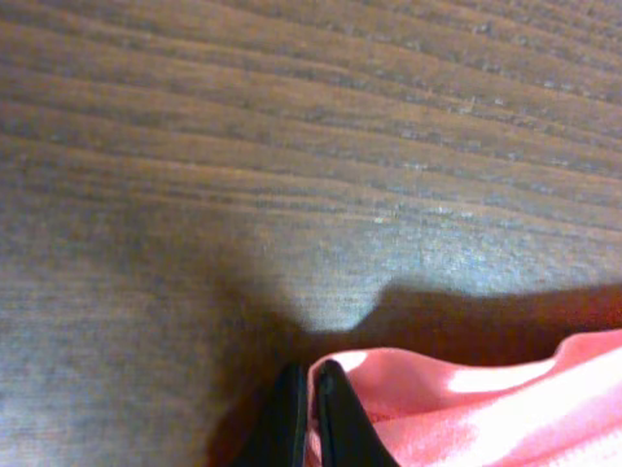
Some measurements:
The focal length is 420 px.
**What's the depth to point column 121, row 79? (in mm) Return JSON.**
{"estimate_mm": 79}

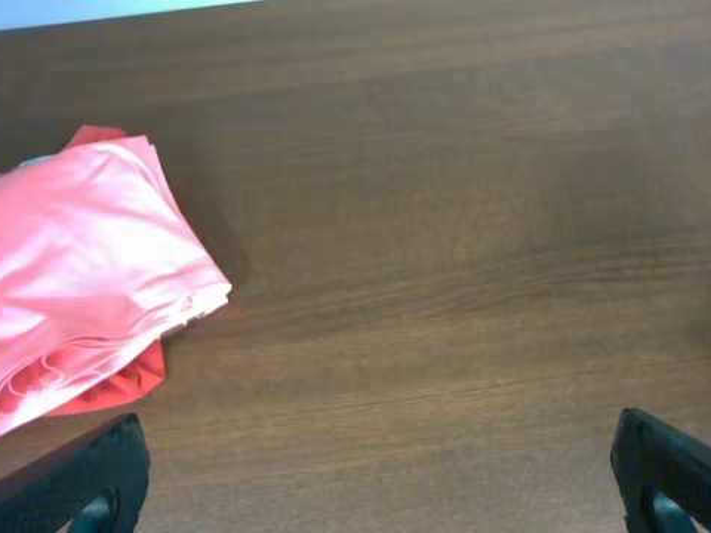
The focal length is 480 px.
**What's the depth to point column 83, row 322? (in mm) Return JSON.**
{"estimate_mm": 326}

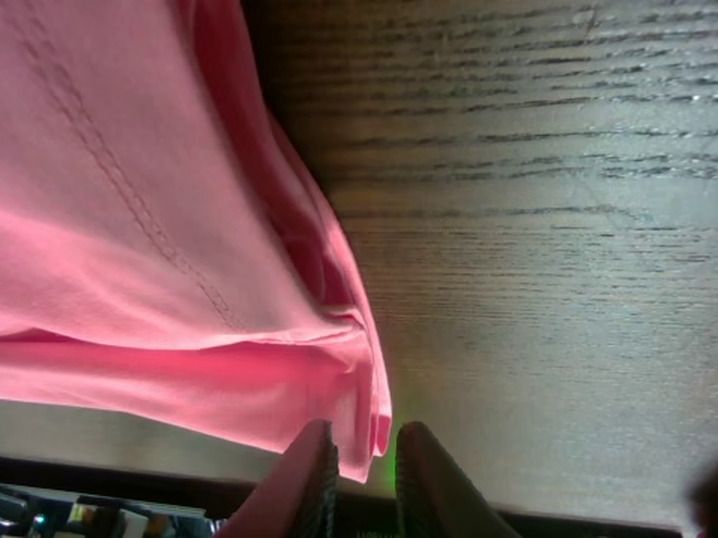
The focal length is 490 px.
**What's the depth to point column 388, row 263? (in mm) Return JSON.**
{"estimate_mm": 116}

